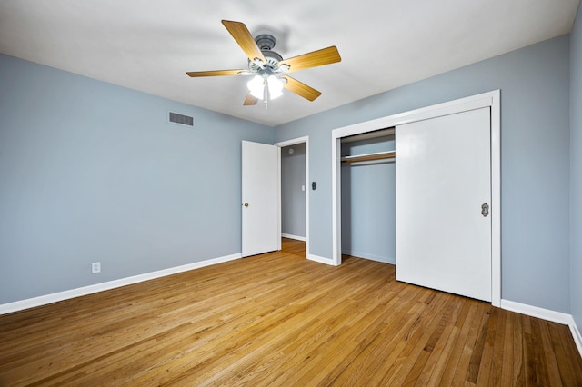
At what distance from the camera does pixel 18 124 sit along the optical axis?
241 centimetres

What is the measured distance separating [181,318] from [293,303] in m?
1.11

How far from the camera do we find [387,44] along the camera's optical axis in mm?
2201

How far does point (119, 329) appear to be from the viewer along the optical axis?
205 centimetres

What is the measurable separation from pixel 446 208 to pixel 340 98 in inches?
81.9

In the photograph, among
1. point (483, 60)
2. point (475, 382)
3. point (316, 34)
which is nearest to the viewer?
point (475, 382)

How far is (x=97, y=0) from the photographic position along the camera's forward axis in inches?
66.6

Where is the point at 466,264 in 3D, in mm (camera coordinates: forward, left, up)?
(2584, -1962, -800)

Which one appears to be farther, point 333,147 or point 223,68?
point 333,147

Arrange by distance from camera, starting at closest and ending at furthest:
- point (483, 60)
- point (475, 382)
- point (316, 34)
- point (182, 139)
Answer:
point (475, 382)
point (316, 34)
point (483, 60)
point (182, 139)

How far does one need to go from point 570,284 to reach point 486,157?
131 centimetres

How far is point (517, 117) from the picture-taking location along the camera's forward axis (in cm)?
229

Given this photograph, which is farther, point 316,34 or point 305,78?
point 305,78

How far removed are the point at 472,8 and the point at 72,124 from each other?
13.5 ft

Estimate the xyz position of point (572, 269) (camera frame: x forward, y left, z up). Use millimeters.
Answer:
(1967, -2401, -648)

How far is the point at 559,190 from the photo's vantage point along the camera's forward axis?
6.89 feet

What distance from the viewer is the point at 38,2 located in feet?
5.63

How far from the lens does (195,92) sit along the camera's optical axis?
3.21 metres

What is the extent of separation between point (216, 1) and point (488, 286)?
365cm

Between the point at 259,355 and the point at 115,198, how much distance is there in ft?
8.74

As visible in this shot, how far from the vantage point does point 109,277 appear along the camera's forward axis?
2912mm

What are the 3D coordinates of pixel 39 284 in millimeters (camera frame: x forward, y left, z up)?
(2492, 2718, -988)

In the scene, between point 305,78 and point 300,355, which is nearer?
point 300,355
